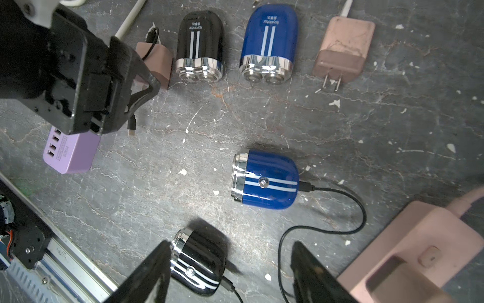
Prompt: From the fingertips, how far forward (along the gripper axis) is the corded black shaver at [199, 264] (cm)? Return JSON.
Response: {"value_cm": 5.6}

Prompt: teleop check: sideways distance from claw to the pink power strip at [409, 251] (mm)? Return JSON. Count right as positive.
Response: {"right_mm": 159}

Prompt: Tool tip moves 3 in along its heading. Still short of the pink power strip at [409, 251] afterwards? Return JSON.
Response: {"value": false}

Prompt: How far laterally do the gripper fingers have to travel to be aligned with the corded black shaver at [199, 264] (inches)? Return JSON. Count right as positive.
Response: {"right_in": -1.6}

